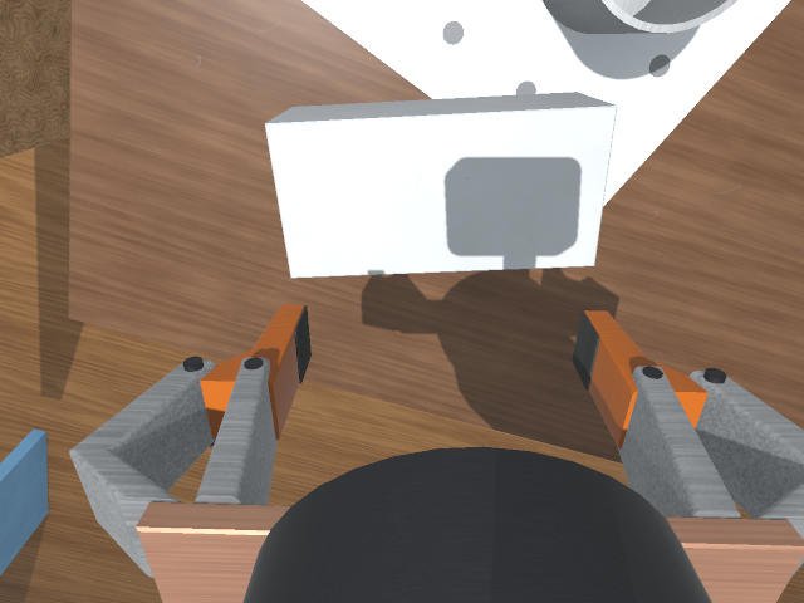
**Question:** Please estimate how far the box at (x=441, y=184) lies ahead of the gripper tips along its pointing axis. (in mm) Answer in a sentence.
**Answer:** The approach depth from the fingertips to the box at (x=441, y=184) is about 118 mm.

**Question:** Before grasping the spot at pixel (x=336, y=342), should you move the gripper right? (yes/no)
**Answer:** no

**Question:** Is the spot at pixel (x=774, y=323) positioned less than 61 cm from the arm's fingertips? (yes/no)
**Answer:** yes

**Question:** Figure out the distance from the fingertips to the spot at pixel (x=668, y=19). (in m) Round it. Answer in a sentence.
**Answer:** From the end effector fingertips to the spot at pixel (x=668, y=19) it is 0.19 m.

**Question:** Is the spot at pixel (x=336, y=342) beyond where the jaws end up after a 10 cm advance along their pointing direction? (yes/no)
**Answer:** yes

